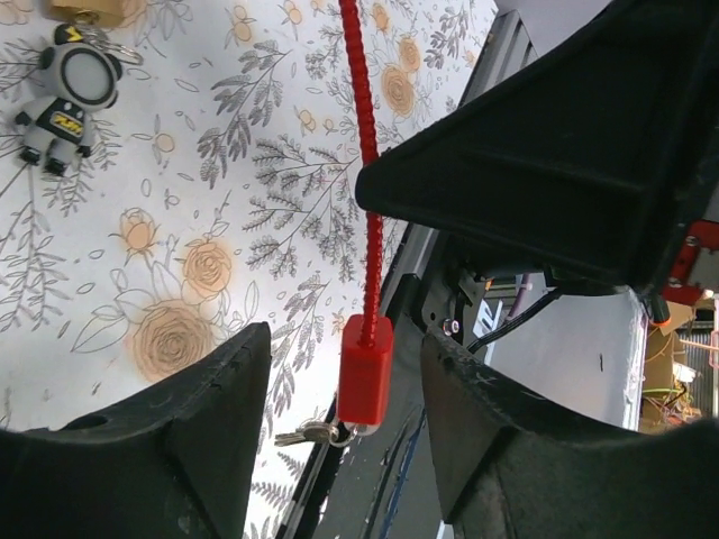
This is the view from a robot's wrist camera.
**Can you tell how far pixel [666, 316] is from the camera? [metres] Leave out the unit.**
0.844

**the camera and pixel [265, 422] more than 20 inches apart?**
no

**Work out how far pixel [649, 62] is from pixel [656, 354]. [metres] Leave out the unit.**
3.529

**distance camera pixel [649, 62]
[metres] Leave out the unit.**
0.119

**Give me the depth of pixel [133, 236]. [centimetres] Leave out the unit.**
21.9

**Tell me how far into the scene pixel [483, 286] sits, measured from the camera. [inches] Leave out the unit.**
16.8

